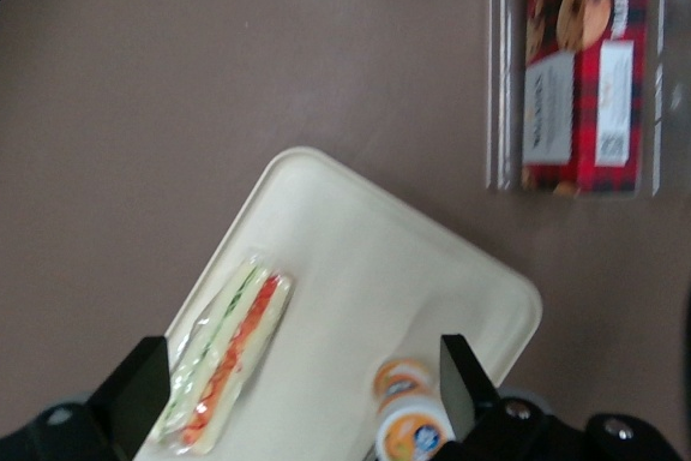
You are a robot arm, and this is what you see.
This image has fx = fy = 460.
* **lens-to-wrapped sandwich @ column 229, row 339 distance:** 40 centimetres
